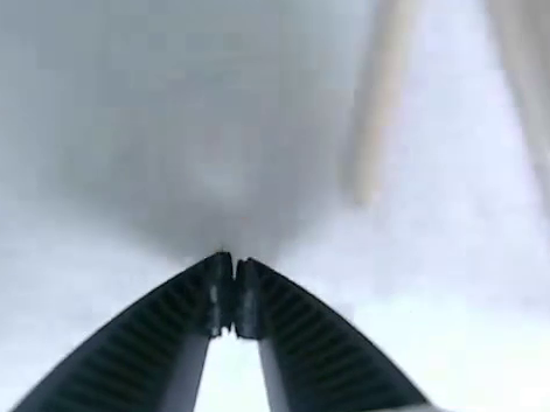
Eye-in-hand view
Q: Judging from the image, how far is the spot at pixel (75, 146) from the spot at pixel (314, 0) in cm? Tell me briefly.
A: Just about 7.1 centimeters.
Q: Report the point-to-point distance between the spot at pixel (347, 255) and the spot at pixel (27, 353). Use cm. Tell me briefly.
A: 9.6 centimeters
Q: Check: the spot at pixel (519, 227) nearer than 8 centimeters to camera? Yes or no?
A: no
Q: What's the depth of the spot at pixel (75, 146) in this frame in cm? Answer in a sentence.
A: It's about 13.4 centimeters away.
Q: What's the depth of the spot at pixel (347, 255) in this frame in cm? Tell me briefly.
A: Roughly 15.4 centimeters.
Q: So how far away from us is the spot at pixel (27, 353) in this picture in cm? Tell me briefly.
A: Approximately 15.0 centimeters.
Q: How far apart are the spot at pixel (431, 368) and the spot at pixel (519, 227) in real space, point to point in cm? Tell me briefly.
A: ~5.1 centimeters
